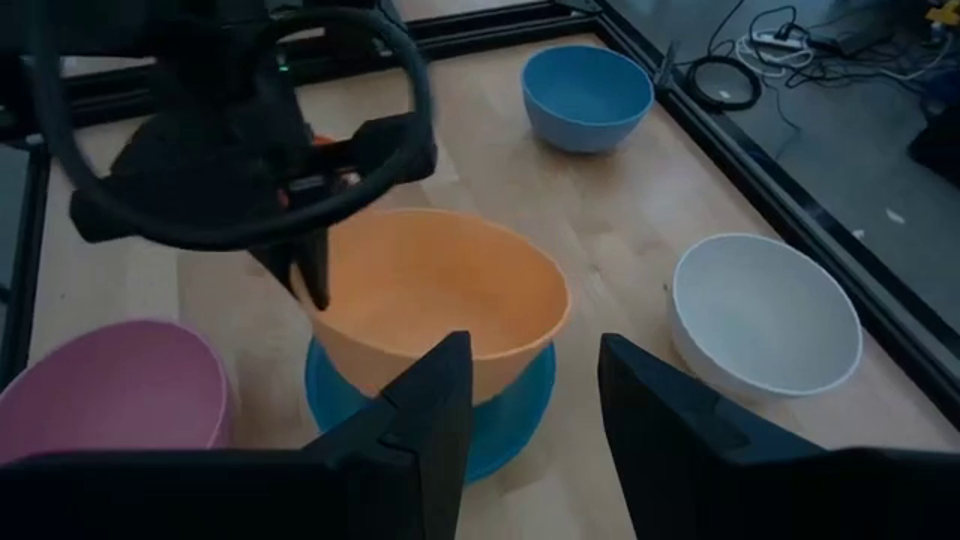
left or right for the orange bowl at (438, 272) Left
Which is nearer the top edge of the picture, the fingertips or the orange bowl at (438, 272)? The orange bowl at (438, 272)
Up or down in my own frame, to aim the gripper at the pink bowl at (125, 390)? Down
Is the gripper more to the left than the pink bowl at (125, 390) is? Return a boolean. False
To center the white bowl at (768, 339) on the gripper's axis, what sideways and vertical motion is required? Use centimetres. Right: 24.9 cm, down: 15.8 cm
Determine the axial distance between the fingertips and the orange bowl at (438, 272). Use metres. 0.248 m
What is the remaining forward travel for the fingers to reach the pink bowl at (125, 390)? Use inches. 8.8 in
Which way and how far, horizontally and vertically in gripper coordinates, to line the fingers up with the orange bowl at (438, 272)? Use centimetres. Left: 4.5 cm, down: 7.3 cm
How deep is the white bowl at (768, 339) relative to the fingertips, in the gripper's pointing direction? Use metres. 0.300 m
